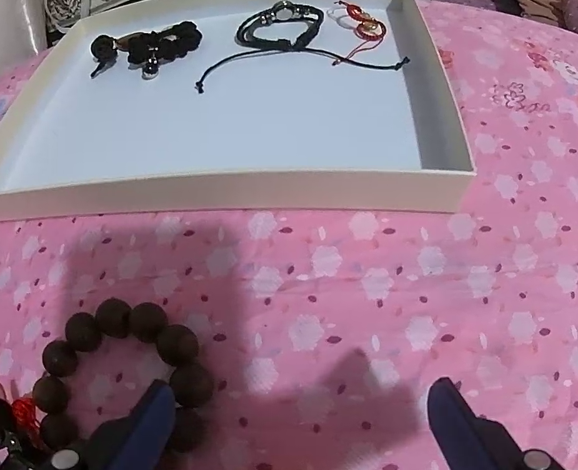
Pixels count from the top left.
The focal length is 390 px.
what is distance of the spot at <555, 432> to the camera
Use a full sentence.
Relative to the camera, the spot at <555, 432> sits at a depth of 12.7 centimeters.
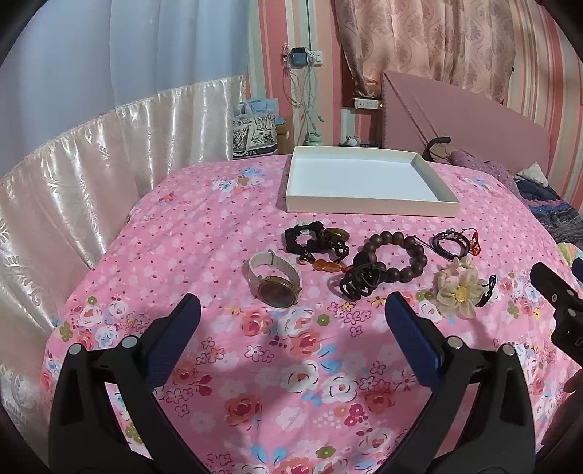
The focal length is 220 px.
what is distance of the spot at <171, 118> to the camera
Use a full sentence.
Relative to the camera, the spot at <171, 118> sits at a depth of 52.6 centimeters.
